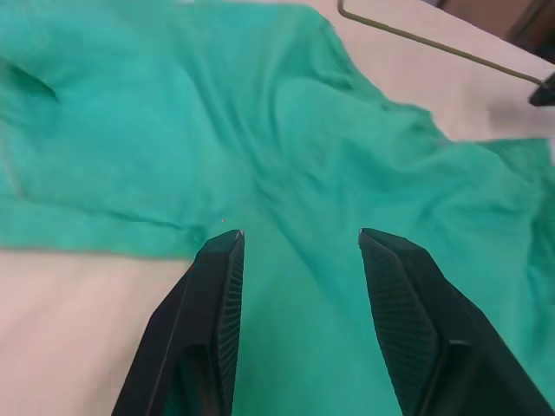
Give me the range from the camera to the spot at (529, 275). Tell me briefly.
About 21.8 cm from the camera.
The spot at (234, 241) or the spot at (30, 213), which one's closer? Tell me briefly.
The spot at (234, 241), by the look of it.
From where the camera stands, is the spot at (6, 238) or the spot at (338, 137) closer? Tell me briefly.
It looks like the spot at (6, 238) is nearer.
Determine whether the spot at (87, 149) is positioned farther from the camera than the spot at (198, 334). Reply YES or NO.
YES.
